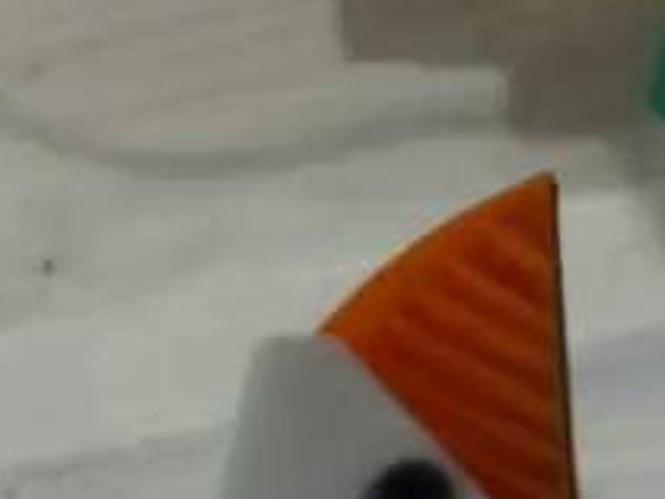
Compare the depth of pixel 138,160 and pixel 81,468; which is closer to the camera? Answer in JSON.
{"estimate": "pixel 138,160"}
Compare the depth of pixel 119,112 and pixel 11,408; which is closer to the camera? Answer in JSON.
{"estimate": "pixel 119,112"}
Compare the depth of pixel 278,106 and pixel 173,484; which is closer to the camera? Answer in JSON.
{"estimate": "pixel 278,106"}
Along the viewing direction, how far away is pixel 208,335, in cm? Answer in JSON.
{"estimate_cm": 29.4}
